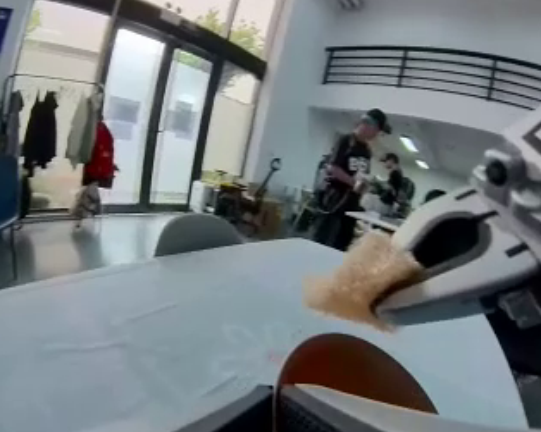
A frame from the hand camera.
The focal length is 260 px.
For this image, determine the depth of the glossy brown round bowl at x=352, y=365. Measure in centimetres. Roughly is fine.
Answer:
14 centimetres
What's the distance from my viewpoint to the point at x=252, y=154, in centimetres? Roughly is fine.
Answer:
434 centimetres
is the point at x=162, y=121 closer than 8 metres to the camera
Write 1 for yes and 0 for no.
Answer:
1
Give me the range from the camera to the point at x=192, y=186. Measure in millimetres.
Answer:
3907 millimetres
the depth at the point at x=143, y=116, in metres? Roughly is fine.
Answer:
3.25 metres
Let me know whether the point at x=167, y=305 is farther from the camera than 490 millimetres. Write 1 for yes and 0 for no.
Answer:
0
